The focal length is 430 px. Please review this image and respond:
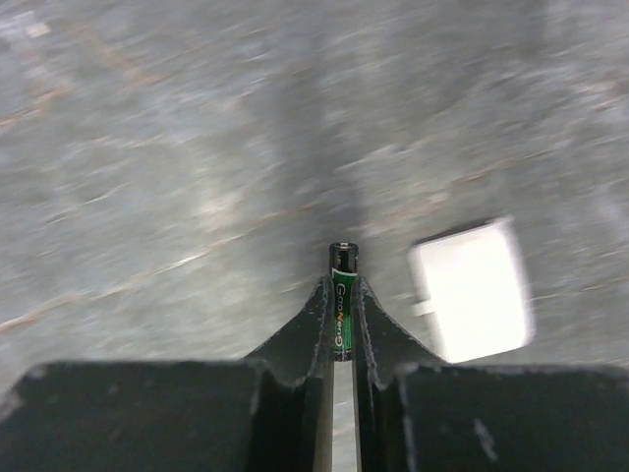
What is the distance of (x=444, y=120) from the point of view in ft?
0.46

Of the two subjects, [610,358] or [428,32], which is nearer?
[428,32]

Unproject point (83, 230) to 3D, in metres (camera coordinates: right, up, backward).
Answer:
(-0.080, 0.002, -0.155)

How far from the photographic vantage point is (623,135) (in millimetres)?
139

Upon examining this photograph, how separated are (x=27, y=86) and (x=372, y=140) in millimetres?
114

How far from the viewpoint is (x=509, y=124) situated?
5.51 inches

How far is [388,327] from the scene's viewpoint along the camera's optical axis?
0.317 ft

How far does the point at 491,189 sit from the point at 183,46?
0.11m

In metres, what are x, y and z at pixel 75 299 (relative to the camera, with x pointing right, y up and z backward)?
(-0.087, -0.023, -0.161)

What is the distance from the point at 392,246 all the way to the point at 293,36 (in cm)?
7.7

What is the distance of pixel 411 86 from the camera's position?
5.46 inches

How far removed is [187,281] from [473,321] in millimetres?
107

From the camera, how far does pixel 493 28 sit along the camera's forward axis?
0.13 meters

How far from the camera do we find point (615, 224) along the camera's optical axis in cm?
14.6

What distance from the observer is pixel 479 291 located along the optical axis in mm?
152
